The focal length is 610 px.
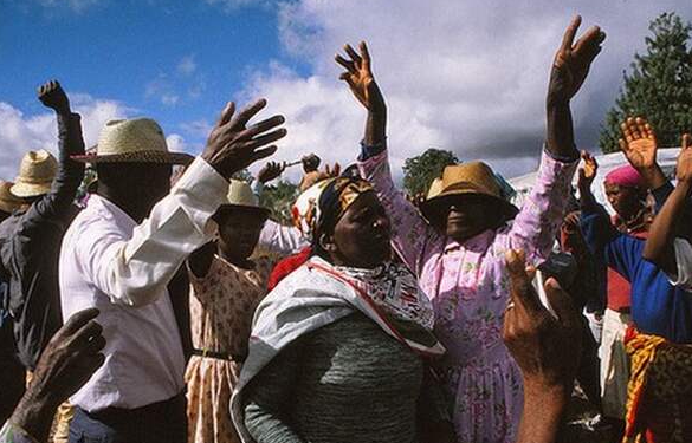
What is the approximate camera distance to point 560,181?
225cm

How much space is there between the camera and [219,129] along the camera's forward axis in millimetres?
1632

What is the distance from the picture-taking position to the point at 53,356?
49.5 inches

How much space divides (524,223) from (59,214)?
88.0 inches

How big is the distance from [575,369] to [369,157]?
159cm

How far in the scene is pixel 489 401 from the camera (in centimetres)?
239

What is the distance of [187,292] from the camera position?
2.51 meters

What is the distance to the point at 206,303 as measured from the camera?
302cm

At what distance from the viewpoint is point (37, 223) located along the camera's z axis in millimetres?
3068

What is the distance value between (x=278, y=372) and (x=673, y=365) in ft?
7.98

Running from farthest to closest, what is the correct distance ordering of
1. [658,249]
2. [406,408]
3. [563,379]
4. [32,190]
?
[32,190]
[658,249]
[406,408]
[563,379]

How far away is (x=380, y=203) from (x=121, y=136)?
3.19 ft

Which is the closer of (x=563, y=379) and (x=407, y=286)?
(x=563, y=379)

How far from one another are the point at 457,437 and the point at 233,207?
192 cm

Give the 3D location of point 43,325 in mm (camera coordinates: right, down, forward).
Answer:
(-1679, 577, 3370)

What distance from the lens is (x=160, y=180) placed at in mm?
2281

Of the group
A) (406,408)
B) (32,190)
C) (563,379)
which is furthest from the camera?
(32,190)

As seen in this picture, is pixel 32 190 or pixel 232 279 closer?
pixel 232 279

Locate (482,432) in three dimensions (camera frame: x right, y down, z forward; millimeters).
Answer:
(532, 828, 2388)

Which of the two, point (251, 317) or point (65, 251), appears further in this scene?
point (251, 317)

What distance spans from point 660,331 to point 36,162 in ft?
13.3

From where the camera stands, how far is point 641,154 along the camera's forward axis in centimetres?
303

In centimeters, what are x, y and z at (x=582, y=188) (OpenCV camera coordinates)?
(127, -18, 330)
